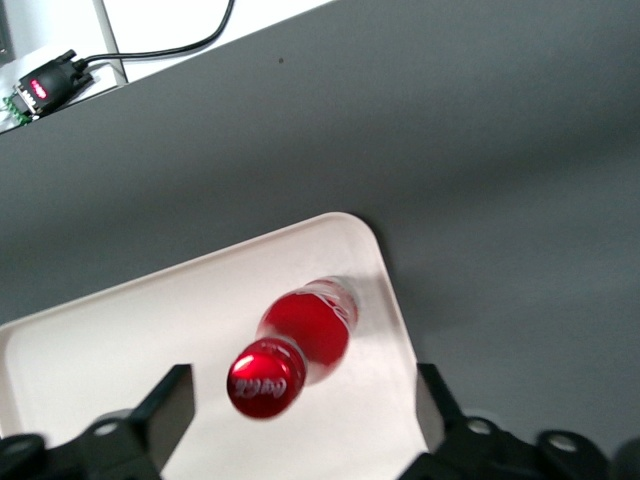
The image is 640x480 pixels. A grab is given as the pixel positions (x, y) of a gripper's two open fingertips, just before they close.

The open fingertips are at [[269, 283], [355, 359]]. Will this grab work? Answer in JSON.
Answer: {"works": false, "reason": "slips"}

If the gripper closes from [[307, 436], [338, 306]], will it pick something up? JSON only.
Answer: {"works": false, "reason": "slips"}

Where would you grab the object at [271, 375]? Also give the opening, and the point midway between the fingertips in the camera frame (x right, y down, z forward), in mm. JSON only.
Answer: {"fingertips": [[235, 327], [322, 400]], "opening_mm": 52, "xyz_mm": [-21, 56, 176]}

